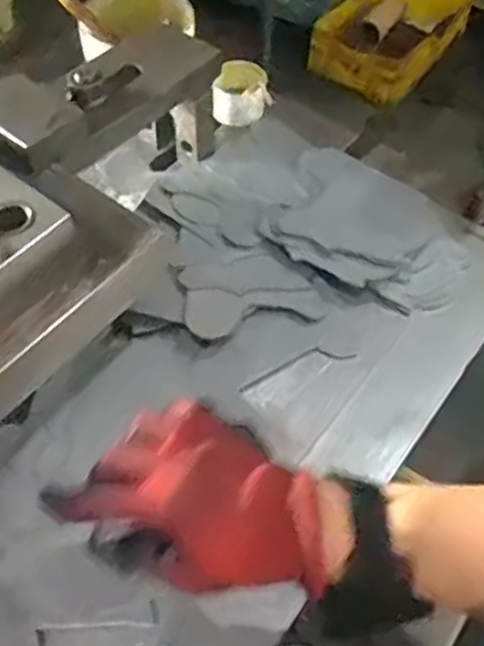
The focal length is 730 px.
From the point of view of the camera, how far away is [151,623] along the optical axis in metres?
0.542

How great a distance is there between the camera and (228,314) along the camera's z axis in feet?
2.179

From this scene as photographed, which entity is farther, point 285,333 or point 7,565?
point 285,333

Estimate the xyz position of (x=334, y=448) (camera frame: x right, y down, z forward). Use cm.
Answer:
(7.7, 10.3, 64.2)

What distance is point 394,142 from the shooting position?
8.362 ft

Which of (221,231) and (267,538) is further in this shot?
(221,231)

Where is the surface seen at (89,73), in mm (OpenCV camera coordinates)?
(-140, -228, 633)

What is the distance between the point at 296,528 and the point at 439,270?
0.381m

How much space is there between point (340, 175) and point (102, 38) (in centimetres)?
33.0

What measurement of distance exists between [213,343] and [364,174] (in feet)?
0.770

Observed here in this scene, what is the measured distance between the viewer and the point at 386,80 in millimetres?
2346

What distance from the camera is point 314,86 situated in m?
2.534

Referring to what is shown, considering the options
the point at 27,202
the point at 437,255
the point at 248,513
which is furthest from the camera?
the point at 437,255

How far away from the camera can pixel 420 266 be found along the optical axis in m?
0.707

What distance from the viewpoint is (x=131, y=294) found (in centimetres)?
65.0

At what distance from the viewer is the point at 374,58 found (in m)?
2.283

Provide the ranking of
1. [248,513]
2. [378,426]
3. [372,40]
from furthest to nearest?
[372,40] > [378,426] > [248,513]

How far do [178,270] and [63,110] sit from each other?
180mm

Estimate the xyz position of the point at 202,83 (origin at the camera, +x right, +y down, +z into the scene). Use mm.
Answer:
(-41, -252, 735)

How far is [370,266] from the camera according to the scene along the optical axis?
69.1cm

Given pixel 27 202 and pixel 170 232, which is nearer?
pixel 27 202

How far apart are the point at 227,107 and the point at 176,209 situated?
169 millimetres

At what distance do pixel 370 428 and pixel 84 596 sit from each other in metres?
0.267
